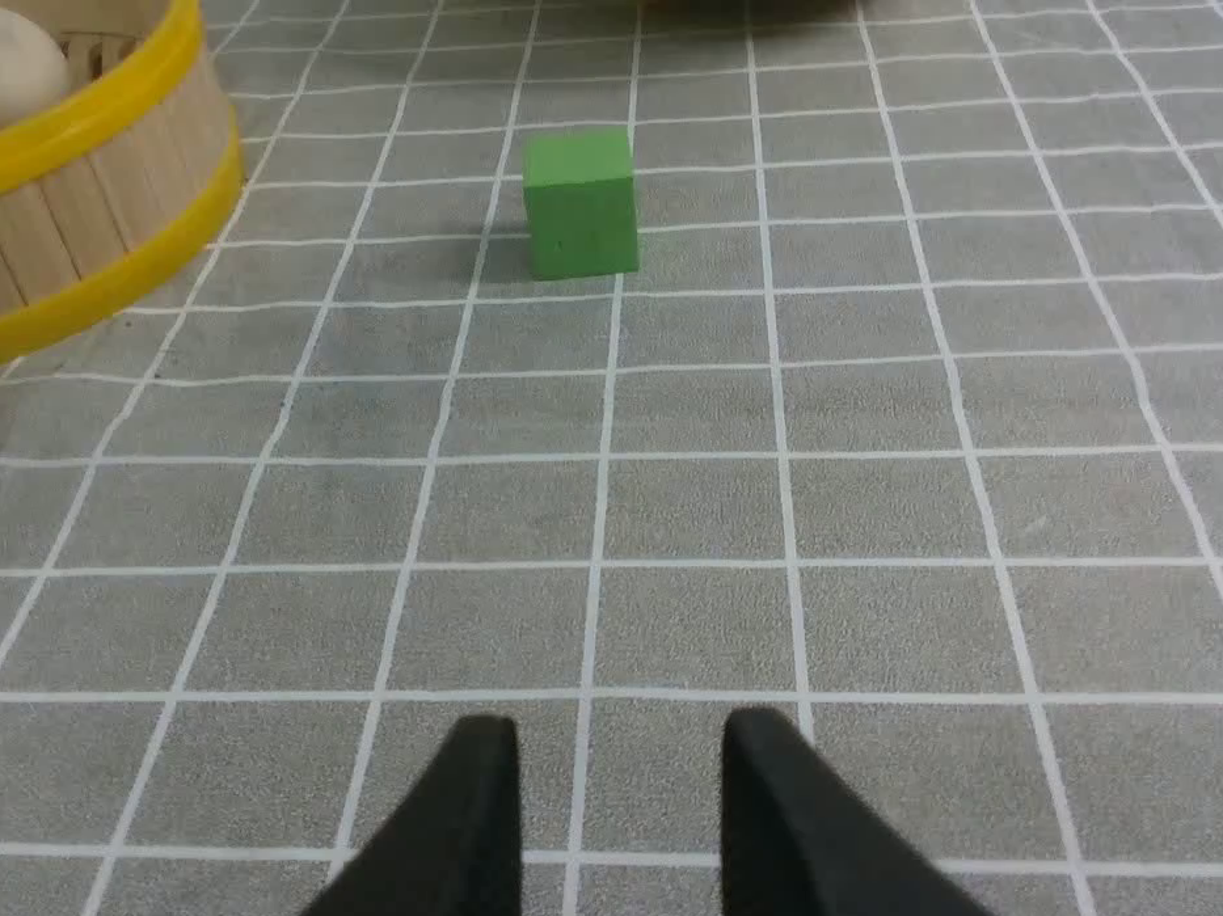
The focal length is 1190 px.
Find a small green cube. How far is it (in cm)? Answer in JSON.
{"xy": [582, 202], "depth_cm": 37.3}
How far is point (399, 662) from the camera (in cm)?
27.8
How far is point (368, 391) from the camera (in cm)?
35.5
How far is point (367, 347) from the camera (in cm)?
37.1
